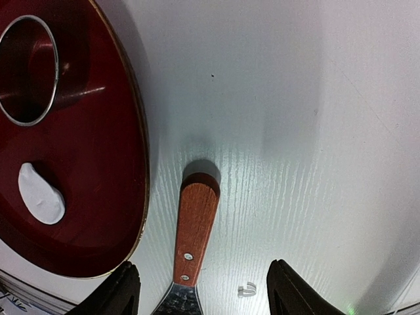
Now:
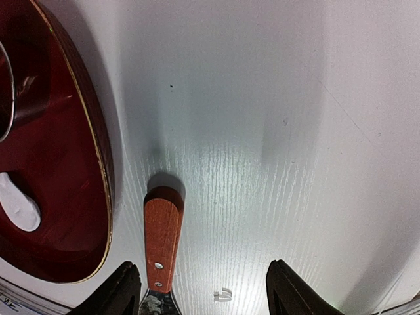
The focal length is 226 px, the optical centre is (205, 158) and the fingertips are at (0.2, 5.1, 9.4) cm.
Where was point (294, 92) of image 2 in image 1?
[322, 84]
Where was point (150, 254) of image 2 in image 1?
[181, 244]
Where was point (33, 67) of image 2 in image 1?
[73, 54]
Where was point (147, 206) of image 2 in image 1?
[185, 191]
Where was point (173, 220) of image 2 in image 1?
[210, 205]
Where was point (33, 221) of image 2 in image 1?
[56, 213]
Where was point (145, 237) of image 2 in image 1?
[178, 226]
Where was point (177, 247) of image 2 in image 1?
[209, 235]
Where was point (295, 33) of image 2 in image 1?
[323, 30]
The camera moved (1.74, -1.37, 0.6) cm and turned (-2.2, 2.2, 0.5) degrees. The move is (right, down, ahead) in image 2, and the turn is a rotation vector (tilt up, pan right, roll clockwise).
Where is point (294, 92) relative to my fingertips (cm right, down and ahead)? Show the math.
Match in image 1: (322, 84)
Lens distortion: too large to triangulate
Depth by eye: about 11.5 cm
Right of the camera: about 4.9 cm
Down from the camera: about -3.6 cm
From the fingertips = (right, down, depth) - fingertips = (4.9, -3.6, 11.5) - (0.2, 5.1, 9.4) = (4.7, -8.7, 2.1) cm
Between the fingers? no
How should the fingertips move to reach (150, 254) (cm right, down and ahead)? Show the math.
Match in image 1: (181, 244)
Lens distortion: too large to triangulate
Depth by eye: about 15.6 cm
Right of the camera: about -4.1 cm
Down from the camera: about 7.3 cm
From the fingertips = (right, down, depth) - fingertips = (-4.1, 7.3, 15.6) - (0.2, 5.1, 9.4) = (-4.3, 2.2, 6.2) cm
Between the fingers? no
